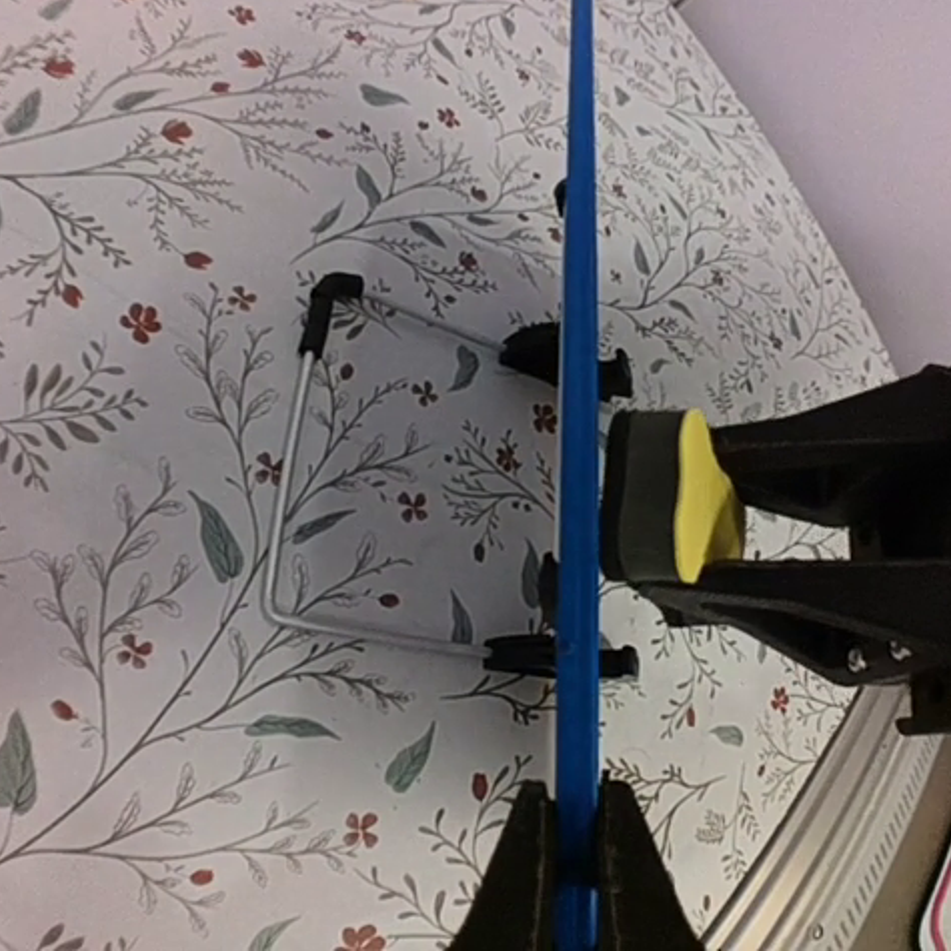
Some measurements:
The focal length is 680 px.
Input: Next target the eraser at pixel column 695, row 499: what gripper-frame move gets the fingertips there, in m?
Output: 0.026 metres right, then 0.018 metres up, then 0.064 metres forward
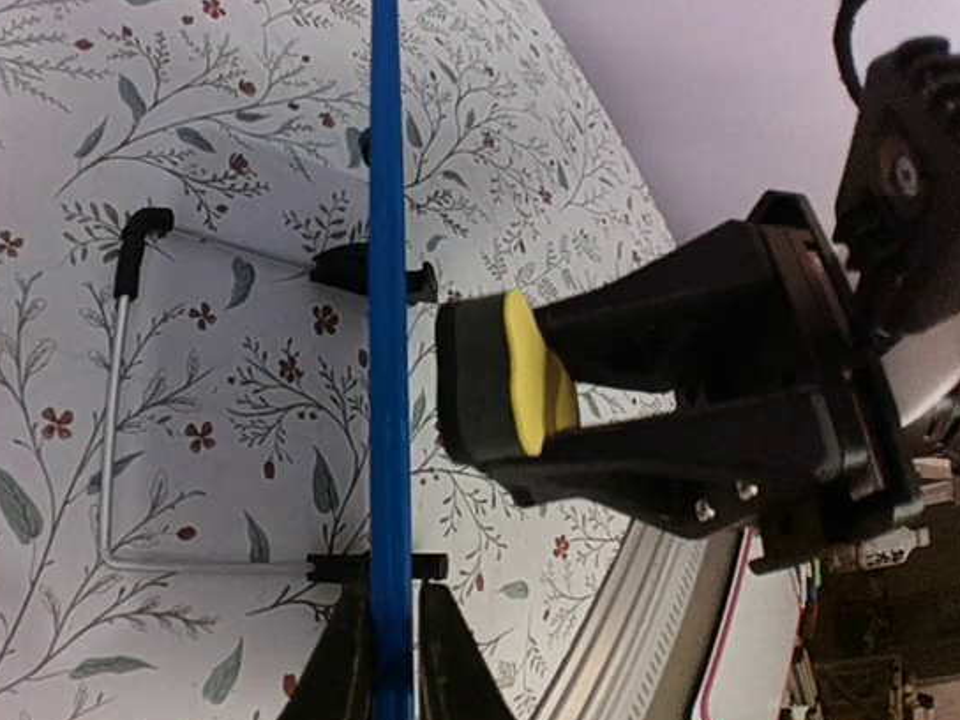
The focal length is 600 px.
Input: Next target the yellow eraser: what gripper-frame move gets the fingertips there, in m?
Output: 0.030 metres right, then 0.013 metres up, then 0.046 metres forward
